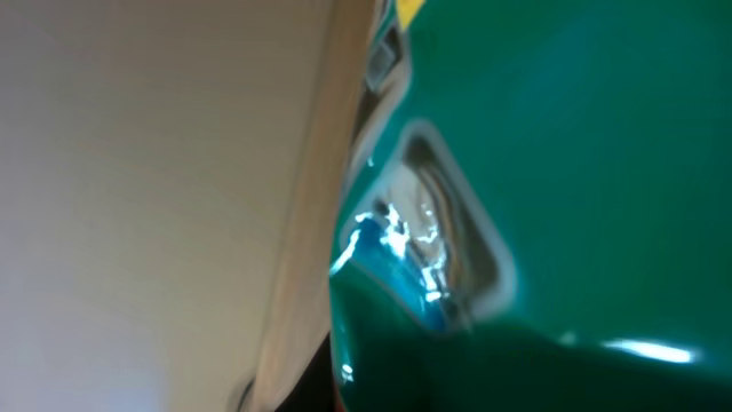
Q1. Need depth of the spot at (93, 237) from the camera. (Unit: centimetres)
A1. 33 centimetres

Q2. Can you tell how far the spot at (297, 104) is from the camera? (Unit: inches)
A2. 15 inches

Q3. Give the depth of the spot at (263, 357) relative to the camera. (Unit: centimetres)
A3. 49 centimetres

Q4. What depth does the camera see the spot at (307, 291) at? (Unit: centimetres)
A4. 39 centimetres

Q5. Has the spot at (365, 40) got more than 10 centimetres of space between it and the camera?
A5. yes

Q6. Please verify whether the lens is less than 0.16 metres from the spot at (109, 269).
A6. no

